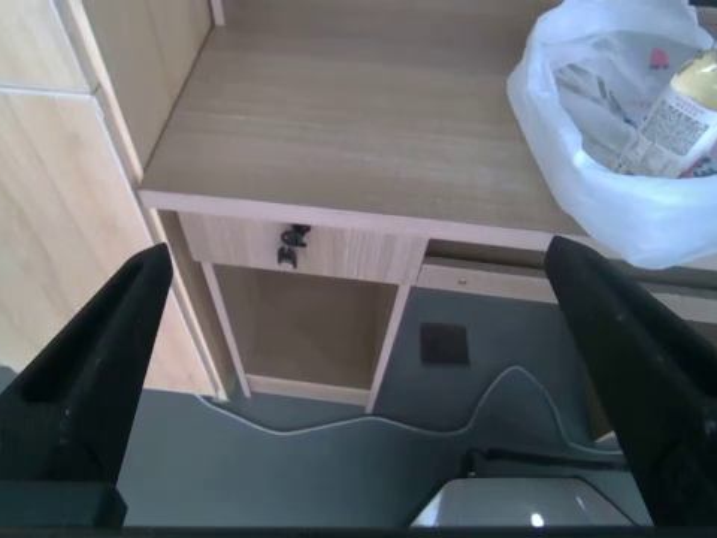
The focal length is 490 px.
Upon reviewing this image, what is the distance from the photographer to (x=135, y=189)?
0.506 m

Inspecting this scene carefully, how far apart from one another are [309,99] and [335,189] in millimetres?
149

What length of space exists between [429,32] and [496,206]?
12.77 inches

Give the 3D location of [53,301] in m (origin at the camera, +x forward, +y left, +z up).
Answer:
(0.708, 0.456, -0.048)

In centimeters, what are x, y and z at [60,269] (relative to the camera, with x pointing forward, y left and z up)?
(63.8, 40.0, -0.1)

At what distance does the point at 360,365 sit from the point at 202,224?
1.806 feet

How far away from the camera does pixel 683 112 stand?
1.527 feet

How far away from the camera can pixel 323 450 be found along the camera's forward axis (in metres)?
1.029

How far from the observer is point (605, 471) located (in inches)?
41.83

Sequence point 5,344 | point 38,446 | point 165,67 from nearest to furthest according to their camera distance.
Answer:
1. point 38,446
2. point 165,67
3. point 5,344

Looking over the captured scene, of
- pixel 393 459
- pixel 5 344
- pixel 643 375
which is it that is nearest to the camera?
pixel 643 375

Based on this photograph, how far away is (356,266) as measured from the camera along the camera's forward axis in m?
0.598

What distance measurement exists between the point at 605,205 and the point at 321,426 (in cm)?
77.8

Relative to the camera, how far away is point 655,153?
1.644 feet

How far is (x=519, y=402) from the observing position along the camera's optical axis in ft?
3.708

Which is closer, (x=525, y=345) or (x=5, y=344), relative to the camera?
(x=5, y=344)

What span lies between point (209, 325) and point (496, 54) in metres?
0.573

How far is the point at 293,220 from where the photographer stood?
511 mm

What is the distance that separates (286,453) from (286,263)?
59.7cm

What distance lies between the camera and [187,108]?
570mm

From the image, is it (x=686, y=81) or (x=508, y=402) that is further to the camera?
(x=508, y=402)

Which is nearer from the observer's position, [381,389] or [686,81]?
[686,81]

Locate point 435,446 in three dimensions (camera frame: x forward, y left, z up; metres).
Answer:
(1.057, -0.157, -0.369)
